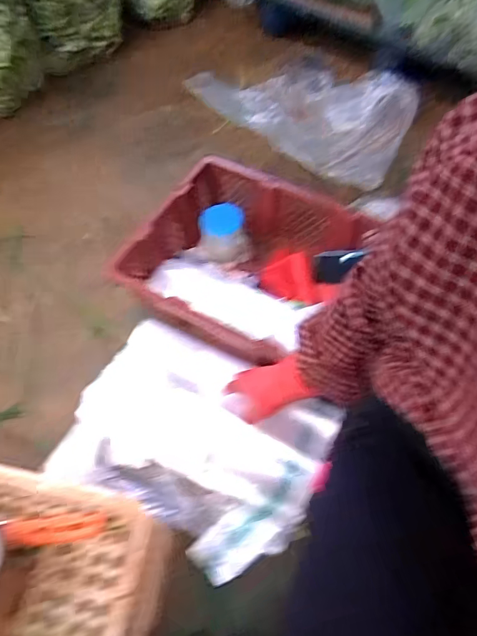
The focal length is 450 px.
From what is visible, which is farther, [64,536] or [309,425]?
[309,425]

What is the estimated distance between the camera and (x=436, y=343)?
11.11 inches

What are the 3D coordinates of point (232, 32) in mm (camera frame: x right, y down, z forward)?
(-17, -794, 1261)

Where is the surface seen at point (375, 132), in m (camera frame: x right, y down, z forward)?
(0.321, -0.433, 1.059)

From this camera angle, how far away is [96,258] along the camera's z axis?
0.934m

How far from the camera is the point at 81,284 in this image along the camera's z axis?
0.906 meters

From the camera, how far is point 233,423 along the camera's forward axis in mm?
730

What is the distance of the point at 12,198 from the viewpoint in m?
1.019

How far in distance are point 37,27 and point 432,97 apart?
0.962 metres

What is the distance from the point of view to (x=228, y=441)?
716 mm

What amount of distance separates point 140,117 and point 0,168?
38.6cm

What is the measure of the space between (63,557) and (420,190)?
523 mm

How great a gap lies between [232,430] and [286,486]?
0.118 m

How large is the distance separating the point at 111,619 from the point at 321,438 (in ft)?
1.270

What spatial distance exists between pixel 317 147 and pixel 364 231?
0.360m

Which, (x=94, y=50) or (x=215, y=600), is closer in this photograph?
(x=215, y=600)

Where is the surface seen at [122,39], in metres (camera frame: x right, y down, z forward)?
(-0.325, -0.783, 1.272)

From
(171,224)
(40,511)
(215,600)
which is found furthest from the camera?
(171,224)

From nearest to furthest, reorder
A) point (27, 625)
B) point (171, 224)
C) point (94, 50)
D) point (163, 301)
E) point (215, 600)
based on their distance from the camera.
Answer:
point (27, 625) → point (215, 600) → point (163, 301) → point (171, 224) → point (94, 50)

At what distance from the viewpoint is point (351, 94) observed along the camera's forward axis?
1093 millimetres

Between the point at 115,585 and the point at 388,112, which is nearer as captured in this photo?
the point at 115,585

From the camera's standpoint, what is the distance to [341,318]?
0.460m

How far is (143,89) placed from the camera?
1.247 m
